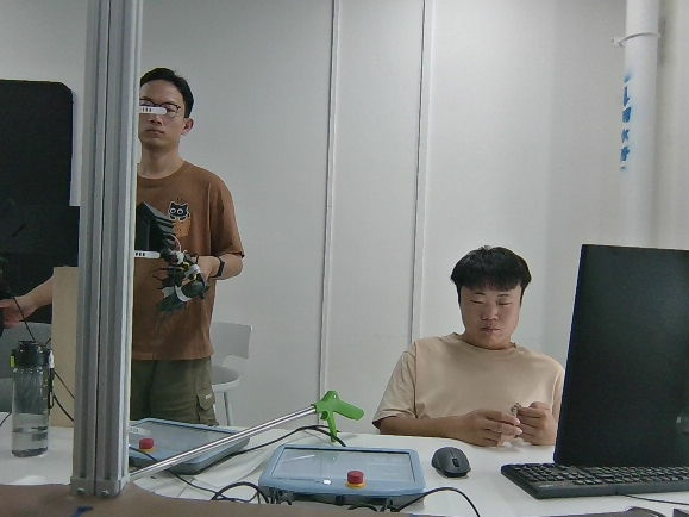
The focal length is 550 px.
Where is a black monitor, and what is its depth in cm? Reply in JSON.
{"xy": [634, 381], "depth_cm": 77.6}
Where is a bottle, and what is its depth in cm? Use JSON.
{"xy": [31, 357], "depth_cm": 114.2}
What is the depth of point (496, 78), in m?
2.550
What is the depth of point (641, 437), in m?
0.789
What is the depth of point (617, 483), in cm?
105.0
